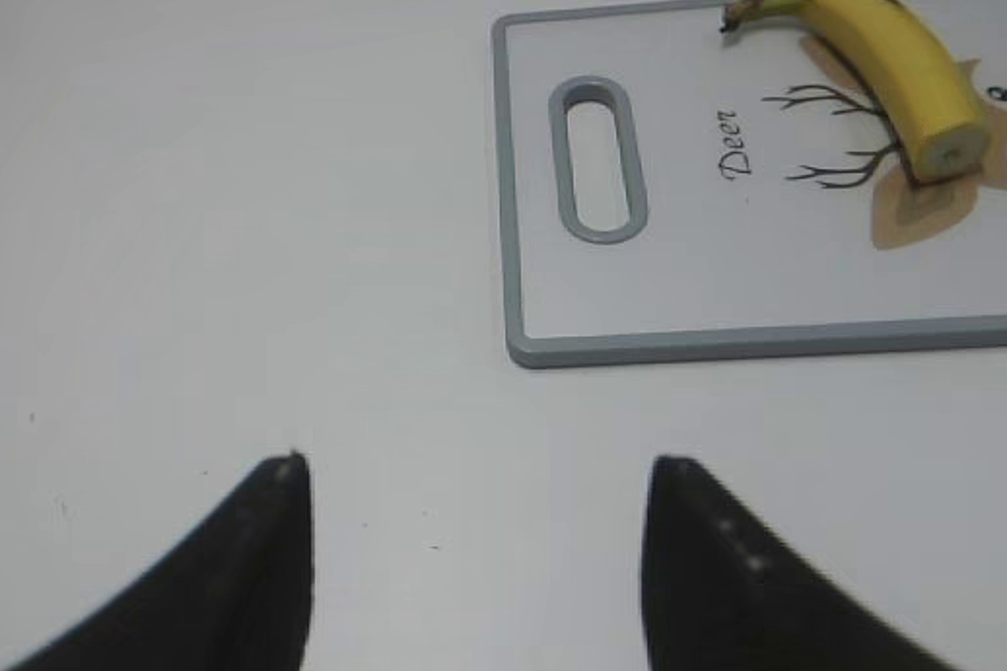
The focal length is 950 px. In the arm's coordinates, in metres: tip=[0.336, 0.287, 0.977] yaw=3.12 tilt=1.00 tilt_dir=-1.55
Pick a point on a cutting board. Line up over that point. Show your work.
Cutting board: at (531, 226)
Spot straight below the gripper: below the image
Offset right in the image ≈ 0.016 m
Offset up in the image ≈ 0.232 m
Image right, in the arm's axes = (cos(yaw), sin(yaw)) = (cos(3.12), sin(3.12)) = (-1.000, 0.022)
Image up, in the arm's axes = (-sin(yaw), cos(yaw)) = (-0.022, -1.000)
Move = offset right × image right + offset up × image up = 0.016 × (-1.000, 0.022) + 0.232 × (-0.022, -1.000) = (-0.021, -0.232) m
Target = tip + move = (0.336, 0.287) + (-0.021, -0.232) = (0.315, 0.055) m
Length of the move = √((-0.021)² + (-0.232)²) = 0.233 m
Lined up to begin with (within 0.02 m)? 0.233 ≥ 0.02, so no
